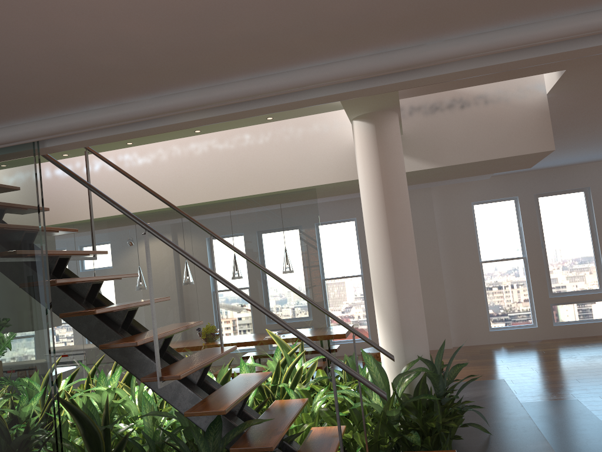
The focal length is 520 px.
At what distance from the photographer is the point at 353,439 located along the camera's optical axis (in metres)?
3.13

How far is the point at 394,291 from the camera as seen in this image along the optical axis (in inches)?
134

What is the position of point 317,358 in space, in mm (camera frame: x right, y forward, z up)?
(127, 3962, -1007)

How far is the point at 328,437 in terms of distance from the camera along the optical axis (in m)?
2.78

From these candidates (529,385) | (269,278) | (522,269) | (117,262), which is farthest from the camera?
(522,269)

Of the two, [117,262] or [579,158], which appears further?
[579,158]

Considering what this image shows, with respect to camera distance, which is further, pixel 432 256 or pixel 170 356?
pixel 432 256

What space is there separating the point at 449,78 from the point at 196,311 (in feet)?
11.0

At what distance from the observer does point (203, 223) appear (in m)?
4.75

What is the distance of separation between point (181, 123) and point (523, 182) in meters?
7.52

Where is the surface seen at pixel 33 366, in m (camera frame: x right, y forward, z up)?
(-1.15, 2.24, -0.60)

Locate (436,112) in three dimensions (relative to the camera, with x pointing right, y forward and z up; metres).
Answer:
(1.09, 4.21, 0.91)

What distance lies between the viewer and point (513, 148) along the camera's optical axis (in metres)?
4.07

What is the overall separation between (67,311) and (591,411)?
4514mm

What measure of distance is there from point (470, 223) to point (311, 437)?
21.5 feet

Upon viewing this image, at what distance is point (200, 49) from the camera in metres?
1.71

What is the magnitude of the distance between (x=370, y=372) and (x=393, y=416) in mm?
312

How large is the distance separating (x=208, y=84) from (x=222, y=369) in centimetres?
288

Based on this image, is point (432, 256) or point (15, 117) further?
point (432, 256)

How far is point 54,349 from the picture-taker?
227cm

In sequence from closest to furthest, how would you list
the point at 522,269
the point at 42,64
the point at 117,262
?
the point at 42,64 → the point at 117,262 → the point at 522,269

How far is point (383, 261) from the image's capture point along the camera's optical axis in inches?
135

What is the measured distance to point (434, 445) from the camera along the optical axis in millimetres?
3016
